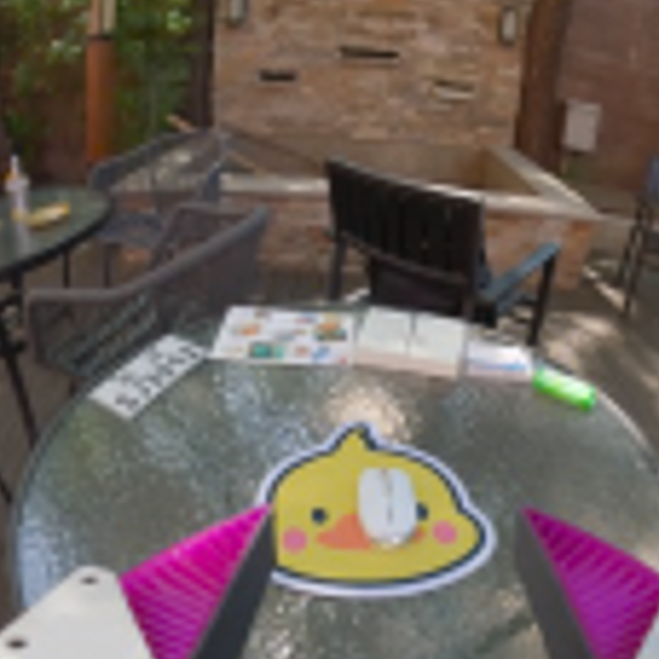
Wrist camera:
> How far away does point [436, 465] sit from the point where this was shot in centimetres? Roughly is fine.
55 cm
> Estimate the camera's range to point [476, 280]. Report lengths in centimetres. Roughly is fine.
118 cm
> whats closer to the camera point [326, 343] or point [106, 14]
Point [326, 343]
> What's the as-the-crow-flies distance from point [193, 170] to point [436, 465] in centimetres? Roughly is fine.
252 cm
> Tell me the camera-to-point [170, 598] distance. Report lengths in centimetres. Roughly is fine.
10 cm
